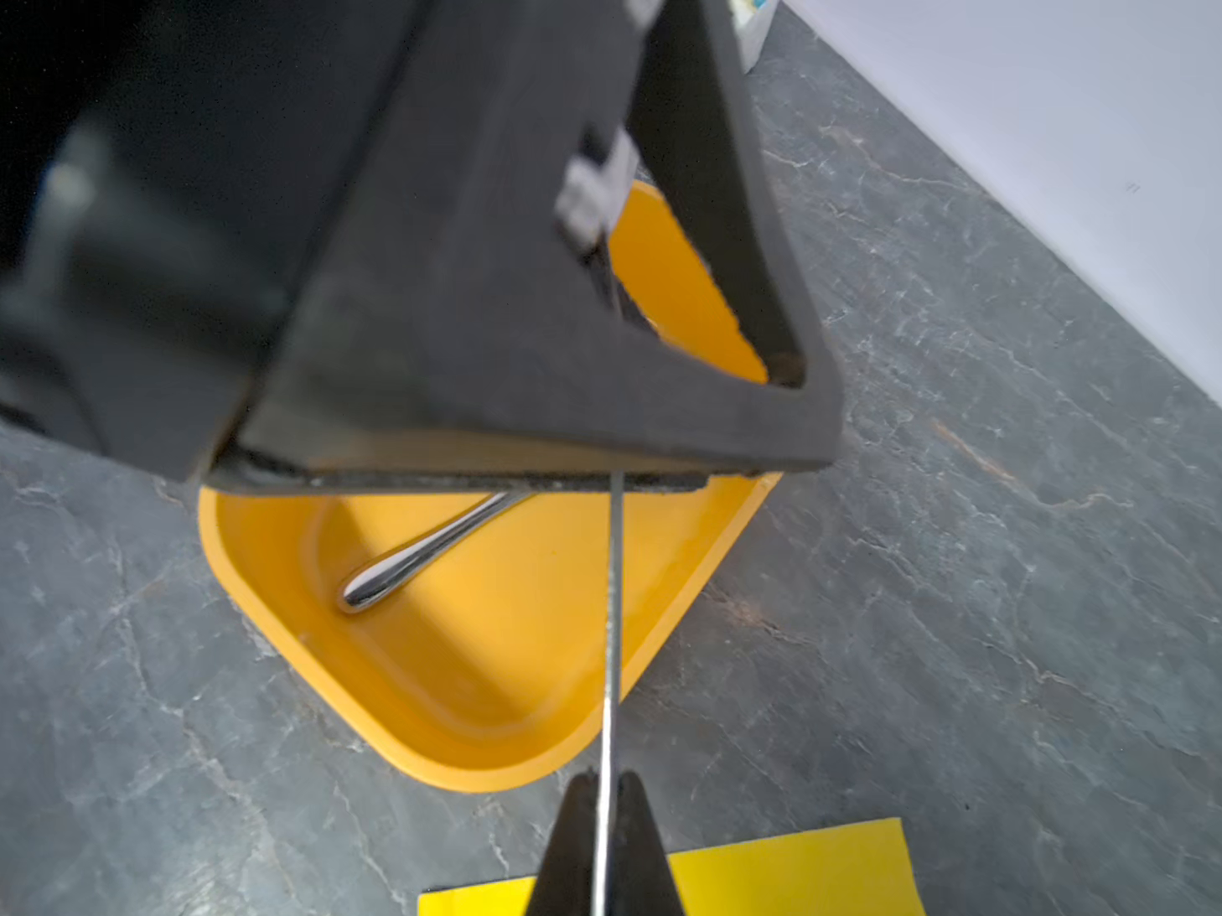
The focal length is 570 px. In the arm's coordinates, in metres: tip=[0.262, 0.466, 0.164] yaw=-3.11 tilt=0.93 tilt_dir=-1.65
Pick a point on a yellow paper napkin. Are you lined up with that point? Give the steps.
Yellow paper napkin: at (788, 906)
Where the gripper would land if lowered vertically: (591, 806)
Gap right in the picture ≈ 0.099 m
Gap up in the picture ≈ -0.039 m
Picture right, in the arm's axes = (cos(yaw), sin(yaw)) = (cos(-3.11), sin(-3.11)) = (-1.000, -0.032)
Picture up, in the arm's axes = (-sin(yaw), cos(yaw)) = (0.032, -1.000)
Move = gap right × picture right + gap up × picture up = 0.099 × (-1.000, -0.032) + (-0.039) × (0.032, -1.000) = (-0.100, 0.036) m
New position = tip + move = (0.262, 0.466) + (-0.100, 0.036) = (0.162, 0.502) m
Distance to move = √((-0.100)² + 0.036²) = 0.106 m
Lined up (within 0.02 m)? 0.106 ≥ 0.02, so no
